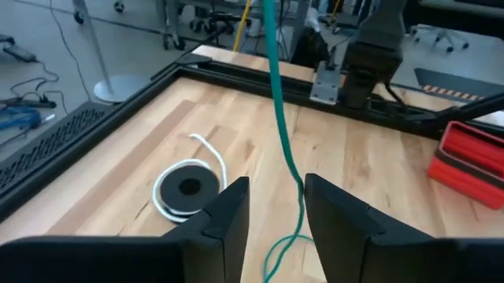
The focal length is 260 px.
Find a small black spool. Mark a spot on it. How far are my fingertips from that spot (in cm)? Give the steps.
Where the fingertips would meet: pixel (277, 188), depth ≈ 11.0 cm
Small black spool: pixel (190, 185), depth ≈ 30.4 cm
Ahead = object depth - fingertip depth = 30.4 - 11.0 = 19.4 cm
Right of the fingertips ≈ -8.6 cm
Down from the fingertips ≈ 3.0 cm
Total distance = sqrt(ahead^2 + right^2 + down^2) = sqrt(19.4^2 + (-8.6)^2 + 3.0^2) = 21.4 cm
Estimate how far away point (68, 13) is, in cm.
291.1
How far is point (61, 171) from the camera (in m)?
0.332
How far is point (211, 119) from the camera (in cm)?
45.0
